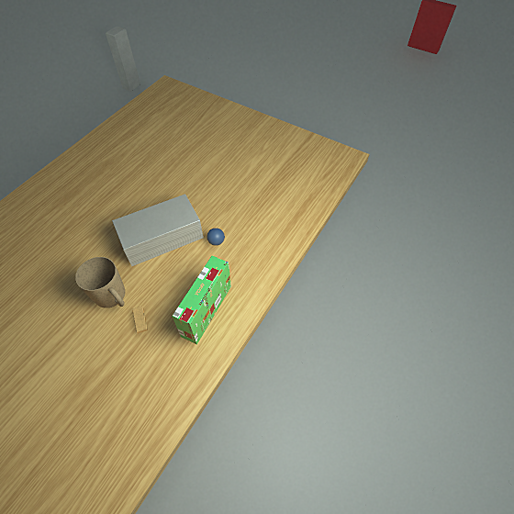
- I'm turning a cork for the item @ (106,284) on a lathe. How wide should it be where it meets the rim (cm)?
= 7.3
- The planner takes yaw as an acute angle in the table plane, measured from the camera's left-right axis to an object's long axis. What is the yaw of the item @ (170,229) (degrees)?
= 27
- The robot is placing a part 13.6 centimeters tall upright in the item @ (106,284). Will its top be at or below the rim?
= no
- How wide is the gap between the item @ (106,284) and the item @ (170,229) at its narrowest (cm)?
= 3.9
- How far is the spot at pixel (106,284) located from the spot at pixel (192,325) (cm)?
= 25.0
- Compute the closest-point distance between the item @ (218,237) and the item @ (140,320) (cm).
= 19.8
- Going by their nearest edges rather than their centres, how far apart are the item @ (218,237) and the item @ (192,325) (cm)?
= 8.2
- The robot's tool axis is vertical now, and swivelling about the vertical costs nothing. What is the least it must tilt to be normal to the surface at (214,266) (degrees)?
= 0
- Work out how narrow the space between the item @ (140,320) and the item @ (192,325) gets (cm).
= 6.8
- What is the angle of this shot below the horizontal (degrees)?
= 56
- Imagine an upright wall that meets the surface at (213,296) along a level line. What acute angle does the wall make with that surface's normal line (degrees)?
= 89
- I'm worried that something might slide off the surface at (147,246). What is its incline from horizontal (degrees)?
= 89
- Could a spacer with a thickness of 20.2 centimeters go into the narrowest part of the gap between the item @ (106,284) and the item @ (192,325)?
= no
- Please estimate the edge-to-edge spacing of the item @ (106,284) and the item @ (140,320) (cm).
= 1.9
